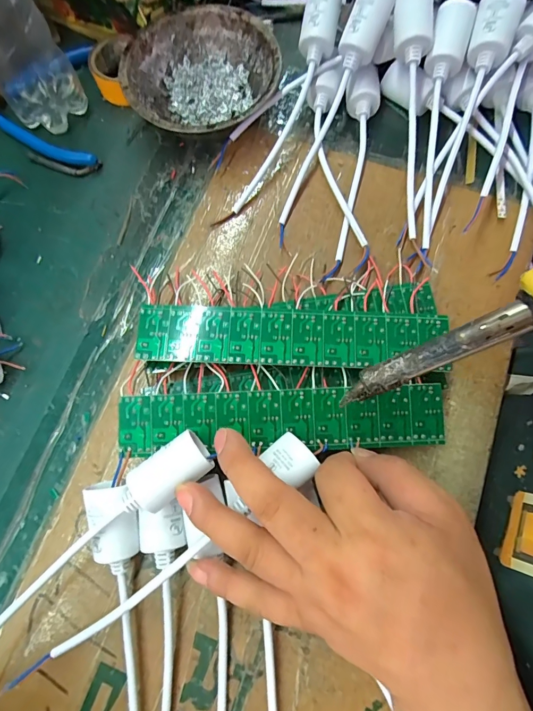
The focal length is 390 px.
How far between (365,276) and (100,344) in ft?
0.682

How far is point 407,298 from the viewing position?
0.279 metres

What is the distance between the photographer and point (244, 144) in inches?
13.25

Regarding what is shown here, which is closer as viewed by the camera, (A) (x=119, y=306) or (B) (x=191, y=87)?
(A) (x=119, y=306)

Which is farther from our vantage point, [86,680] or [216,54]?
[216,54]

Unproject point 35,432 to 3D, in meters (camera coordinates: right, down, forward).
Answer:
(-0.164, 0.055, 0.278)

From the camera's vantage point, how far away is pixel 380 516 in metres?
0.178

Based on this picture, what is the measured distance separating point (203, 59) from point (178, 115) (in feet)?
0.201

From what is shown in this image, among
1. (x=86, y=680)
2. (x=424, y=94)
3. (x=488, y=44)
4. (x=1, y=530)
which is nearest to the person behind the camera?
(x=86, y=680)

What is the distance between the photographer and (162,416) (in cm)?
24.7

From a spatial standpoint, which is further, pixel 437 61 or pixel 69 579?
pixel 437 61

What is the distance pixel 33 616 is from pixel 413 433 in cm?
26.5

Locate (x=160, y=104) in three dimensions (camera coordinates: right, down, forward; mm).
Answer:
(-94, -221, 347)

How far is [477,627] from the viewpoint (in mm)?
168

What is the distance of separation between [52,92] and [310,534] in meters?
0.428

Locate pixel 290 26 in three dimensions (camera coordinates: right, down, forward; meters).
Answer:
(0.023, -0.313, 0.375)

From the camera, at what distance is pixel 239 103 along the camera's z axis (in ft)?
1.124

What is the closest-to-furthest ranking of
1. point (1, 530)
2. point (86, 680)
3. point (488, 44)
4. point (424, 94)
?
1. point (86, 680)
2. point (1, 530)
3. point (488, 44)
4. point (424, 94)

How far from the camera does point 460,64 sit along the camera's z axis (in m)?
0.304

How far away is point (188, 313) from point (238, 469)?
0.114 m

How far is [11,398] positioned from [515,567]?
0.340 metres

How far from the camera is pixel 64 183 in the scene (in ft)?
1.089

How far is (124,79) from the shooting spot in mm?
314
